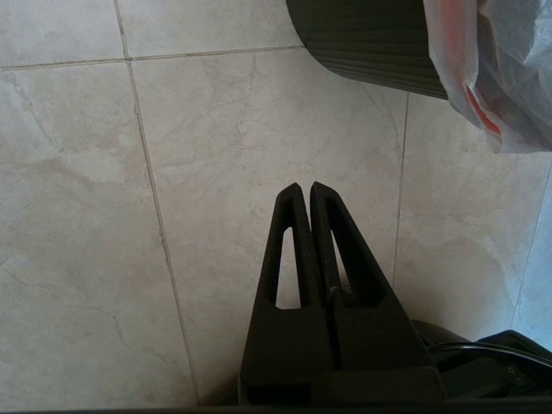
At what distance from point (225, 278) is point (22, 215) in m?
0.213

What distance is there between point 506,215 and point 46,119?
627 mm

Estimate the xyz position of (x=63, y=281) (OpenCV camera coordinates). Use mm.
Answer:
(-215, 75, 376)

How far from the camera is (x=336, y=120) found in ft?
1.387

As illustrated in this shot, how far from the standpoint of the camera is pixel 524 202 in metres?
0.594

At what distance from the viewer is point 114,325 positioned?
16.25 inches

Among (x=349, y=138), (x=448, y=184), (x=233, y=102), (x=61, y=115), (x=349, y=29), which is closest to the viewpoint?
(x=349, y=29)

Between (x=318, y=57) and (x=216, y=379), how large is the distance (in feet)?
1.360

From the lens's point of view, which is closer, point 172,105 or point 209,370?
point 172,105

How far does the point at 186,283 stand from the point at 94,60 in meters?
0.243

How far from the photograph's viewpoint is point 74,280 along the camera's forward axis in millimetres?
379

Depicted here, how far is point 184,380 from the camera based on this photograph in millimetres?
475

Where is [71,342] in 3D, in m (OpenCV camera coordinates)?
(-0.223, 0.147, 0.402)

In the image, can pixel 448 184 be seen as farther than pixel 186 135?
Yes

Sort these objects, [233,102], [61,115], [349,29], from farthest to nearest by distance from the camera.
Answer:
[233,102] → [61,115] → [349,29]

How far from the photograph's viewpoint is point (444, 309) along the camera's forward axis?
615 millimetres

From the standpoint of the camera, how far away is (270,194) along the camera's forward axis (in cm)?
42.5

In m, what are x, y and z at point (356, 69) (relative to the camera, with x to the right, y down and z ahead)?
(0.068, -0.118, 0.323)

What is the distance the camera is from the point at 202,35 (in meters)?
0.344

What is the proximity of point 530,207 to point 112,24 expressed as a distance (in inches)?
25.08

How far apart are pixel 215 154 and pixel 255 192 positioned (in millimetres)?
62

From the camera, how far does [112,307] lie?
404 millimetres

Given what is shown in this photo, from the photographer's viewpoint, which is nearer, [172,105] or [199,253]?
[172,105]
